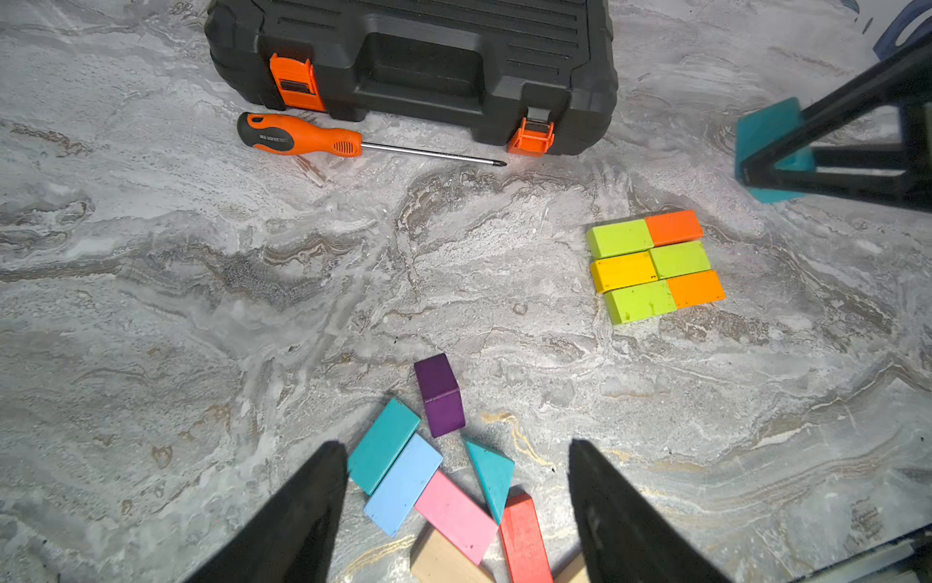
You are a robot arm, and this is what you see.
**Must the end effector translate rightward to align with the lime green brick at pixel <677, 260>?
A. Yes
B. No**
A.

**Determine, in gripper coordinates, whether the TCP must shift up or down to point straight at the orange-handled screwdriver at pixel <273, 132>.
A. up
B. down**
A.

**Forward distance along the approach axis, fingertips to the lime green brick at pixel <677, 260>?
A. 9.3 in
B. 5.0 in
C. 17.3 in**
A.

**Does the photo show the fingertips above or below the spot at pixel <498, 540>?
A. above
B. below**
A.

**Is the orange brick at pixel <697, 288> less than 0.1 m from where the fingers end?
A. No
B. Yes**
A.

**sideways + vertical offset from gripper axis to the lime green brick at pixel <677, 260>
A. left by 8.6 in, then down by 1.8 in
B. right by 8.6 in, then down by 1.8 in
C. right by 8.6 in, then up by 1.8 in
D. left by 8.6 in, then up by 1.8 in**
B.

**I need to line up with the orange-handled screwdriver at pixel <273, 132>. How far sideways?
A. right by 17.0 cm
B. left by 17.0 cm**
B.

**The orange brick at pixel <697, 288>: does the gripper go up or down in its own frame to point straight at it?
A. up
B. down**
B.

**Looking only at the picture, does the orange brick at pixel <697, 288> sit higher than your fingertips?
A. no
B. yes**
B.

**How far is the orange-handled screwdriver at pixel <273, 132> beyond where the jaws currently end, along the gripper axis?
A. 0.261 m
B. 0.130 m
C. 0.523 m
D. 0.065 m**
A.

